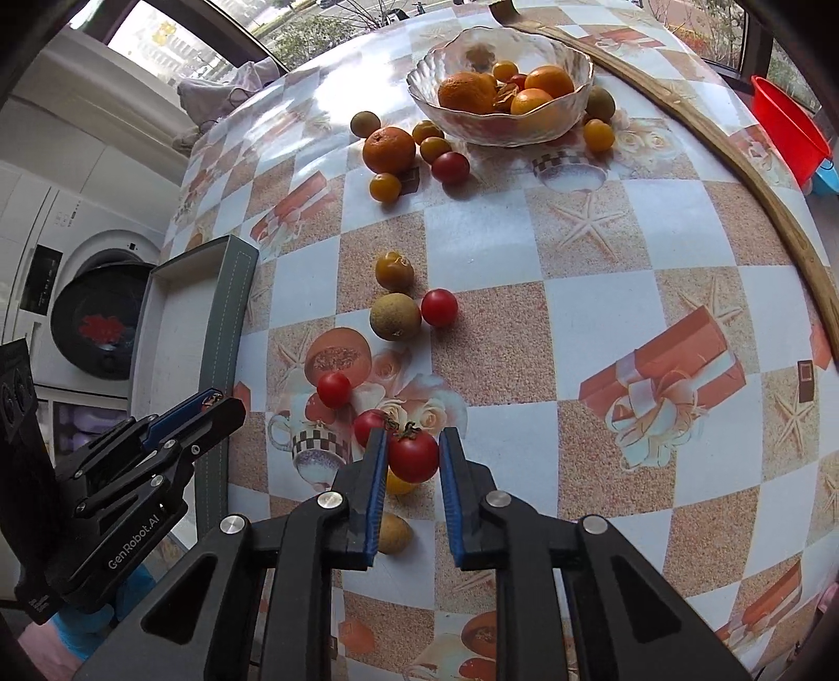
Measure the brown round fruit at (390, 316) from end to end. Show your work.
Real span ≈ 2.7 cm
Edges: (369, 316), (420, 316)
Span in pixels = 420 − 369 = 51 px
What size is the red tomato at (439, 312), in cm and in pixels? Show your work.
Real span ≈ 2.0 cm
Edges: (439, 288), (439, 326)
Span in pixels = 326 − 288 = 38 px
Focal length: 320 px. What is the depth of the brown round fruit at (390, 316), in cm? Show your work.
Distance from the camera = focal length × real span / span in pixels = 320 × 2.7 / 51 = 16.9 cm
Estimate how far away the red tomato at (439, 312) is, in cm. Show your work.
Distance from the camera = focal length × real span / span in pixels = 320 × 2.0 / 38 = 16.8 cm
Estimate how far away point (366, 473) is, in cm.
8.8
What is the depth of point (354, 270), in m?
0.211
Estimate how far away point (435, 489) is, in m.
0.166
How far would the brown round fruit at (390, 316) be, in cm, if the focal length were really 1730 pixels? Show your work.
Distance from the camera = focal length × real span / span in pixels = 1730 × 2.7 / 51 = 91.6 cm
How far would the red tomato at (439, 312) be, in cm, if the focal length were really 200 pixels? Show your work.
Distance from the camera = focal length × real span / span in pixels = 200 × 2.0 / 38 = 10.5 cm
